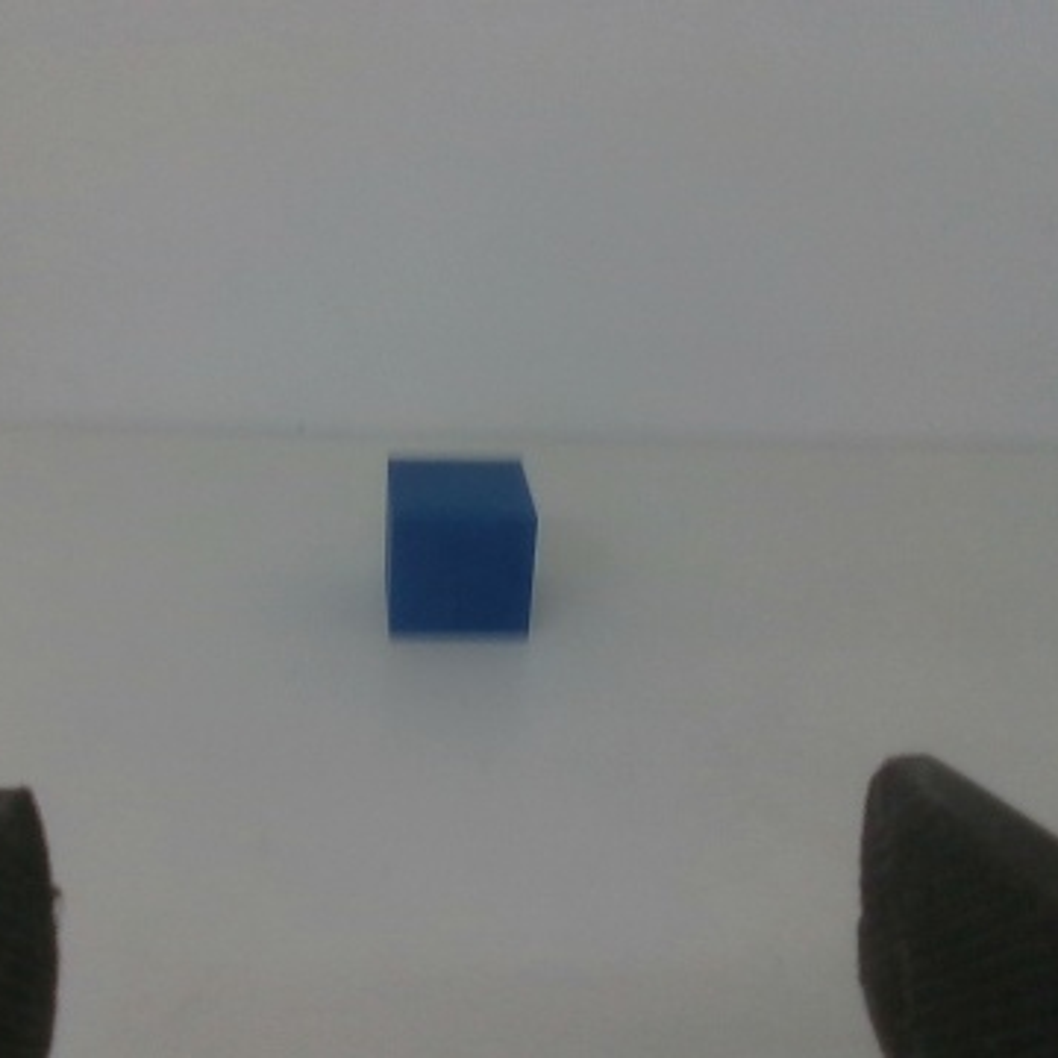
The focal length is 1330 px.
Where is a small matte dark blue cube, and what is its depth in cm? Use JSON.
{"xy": [462, 512], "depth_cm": 46.7}
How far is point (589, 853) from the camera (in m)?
0.39
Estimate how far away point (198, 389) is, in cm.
64.0
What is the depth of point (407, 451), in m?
0.65
